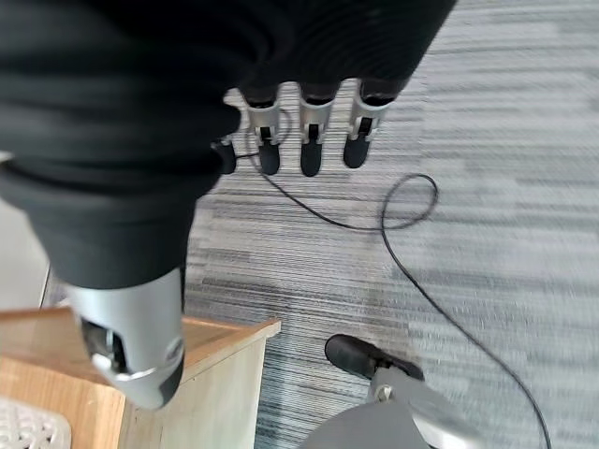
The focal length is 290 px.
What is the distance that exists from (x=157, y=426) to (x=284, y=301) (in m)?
0.406

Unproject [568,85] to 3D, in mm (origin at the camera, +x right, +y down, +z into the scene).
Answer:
(588, -318, 603)

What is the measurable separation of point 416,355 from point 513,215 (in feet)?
1.111

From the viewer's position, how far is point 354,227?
65.1 cm

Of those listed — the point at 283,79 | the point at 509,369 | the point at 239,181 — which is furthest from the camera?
the point at 239,181

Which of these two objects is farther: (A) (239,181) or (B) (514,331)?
(A) (239,181)

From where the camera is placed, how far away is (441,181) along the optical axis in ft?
2.062

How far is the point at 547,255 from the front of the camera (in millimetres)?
565

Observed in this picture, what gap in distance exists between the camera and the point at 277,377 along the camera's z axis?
0.634 meters

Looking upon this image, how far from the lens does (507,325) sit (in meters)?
0.562

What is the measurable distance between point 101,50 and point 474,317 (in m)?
0.687

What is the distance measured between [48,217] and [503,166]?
75.4 cm

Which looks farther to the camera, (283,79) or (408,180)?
(408,180)

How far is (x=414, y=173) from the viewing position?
25.34 inches

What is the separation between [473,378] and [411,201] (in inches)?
14.27

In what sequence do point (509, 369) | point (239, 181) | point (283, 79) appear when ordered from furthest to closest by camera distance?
point (239, 181)
point (509, 369)
point (283, 79)

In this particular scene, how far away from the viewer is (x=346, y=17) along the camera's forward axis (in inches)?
2.27

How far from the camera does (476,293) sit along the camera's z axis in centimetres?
58.1

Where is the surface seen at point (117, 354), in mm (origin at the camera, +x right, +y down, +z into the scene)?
(-35, 24, 61)

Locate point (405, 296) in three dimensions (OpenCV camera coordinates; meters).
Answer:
(0.246, 0.119, 0.605)

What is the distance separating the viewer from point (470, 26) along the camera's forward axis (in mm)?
674

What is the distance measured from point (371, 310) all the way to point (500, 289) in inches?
9.70
